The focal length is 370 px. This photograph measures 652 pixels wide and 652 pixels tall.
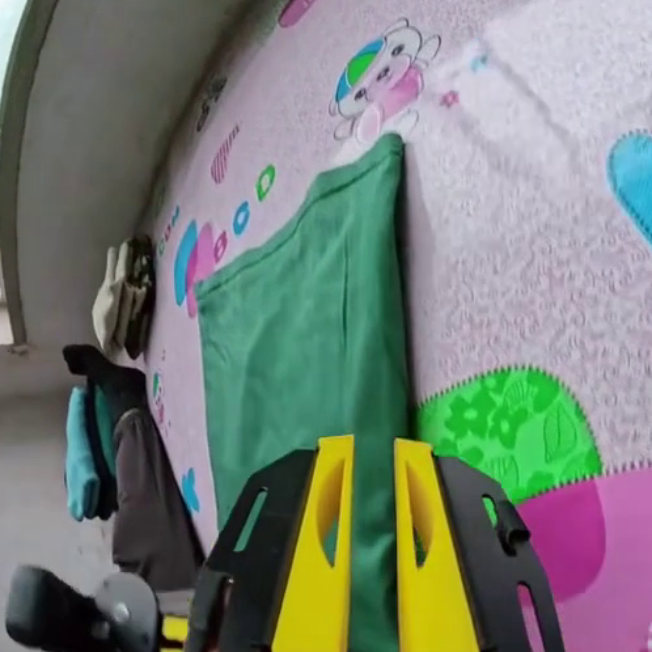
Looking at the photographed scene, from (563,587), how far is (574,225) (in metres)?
0.19

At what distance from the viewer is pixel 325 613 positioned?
0.05m

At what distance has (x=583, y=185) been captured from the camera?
16.1 centimetres

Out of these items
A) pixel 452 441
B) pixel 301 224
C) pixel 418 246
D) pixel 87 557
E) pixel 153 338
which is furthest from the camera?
pixel 87 557

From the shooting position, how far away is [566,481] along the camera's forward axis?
0.14 metres

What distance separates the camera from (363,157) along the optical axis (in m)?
0.28

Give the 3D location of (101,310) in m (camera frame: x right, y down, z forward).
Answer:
(-0.563, -0.069, 0.856)

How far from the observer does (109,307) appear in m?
0.82

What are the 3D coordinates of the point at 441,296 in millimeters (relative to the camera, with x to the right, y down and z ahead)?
(70, -20, 223)

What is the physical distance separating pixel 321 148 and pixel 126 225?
1.04 m

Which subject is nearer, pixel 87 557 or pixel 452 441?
pixel 452 441

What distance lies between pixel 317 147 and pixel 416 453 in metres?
0.34

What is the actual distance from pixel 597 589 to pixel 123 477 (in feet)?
2.68

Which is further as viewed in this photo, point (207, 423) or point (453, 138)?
point (207, 423)

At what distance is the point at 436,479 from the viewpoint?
89 mm

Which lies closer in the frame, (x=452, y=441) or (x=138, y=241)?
(x=452, y=441)

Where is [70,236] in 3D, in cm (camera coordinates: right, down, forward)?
(-84.0, -34.9, 108.3)

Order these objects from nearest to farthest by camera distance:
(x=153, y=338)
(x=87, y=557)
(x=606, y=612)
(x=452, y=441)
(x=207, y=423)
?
(x=606, y=612) < (x=452, y=441) < (x=207, y=423) < (x=153, y=338) < (x=87, y=557)

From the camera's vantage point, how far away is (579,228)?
161 millimetres

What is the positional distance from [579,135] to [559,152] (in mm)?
16

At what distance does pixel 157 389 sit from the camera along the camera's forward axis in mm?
797

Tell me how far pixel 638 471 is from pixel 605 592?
65 millimetres

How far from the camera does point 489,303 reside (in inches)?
7.73
